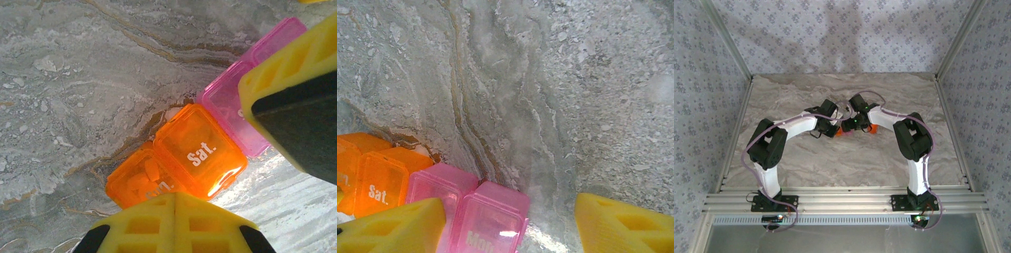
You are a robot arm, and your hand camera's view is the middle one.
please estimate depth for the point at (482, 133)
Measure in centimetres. 10.9 centimetres
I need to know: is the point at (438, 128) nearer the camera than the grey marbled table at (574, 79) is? Nope
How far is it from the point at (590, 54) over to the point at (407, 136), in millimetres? 108 millimetres
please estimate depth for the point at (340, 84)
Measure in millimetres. 131 millimetres
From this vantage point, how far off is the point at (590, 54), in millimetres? 91 millimetres
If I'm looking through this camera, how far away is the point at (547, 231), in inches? 4.1 inches
